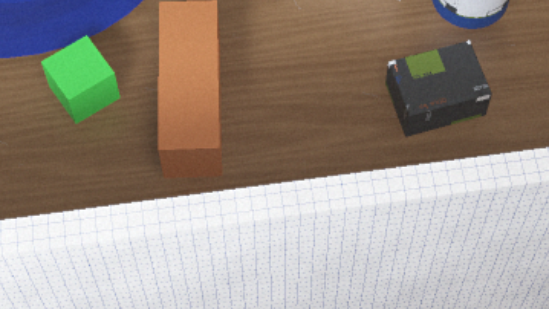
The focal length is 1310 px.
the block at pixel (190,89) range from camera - 892 mm
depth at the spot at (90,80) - 906 mm
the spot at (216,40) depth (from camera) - 909 mm
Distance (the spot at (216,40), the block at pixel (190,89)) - 42 mm
